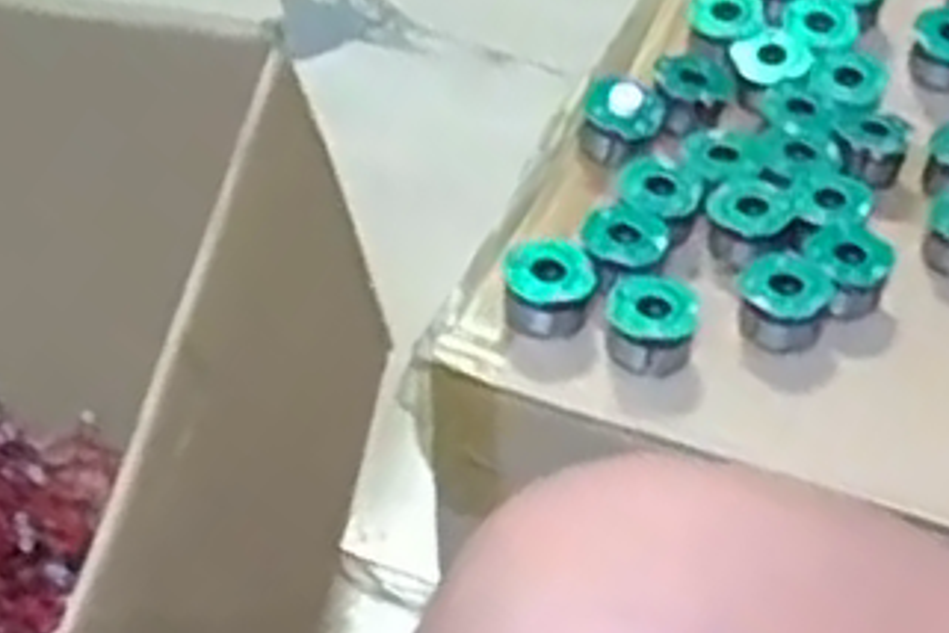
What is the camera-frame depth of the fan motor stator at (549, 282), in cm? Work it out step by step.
Opposite edges: (549, 238), (549, 339)
True size across the line of sight ≈ 3.5 cm
Size in pixels = 339 - 238 = 101 px
Focal length ≈ 1690 px
Distance = focal length × true size / size in pixels = 1690 × 3.5 / 101 = 58.6 cm
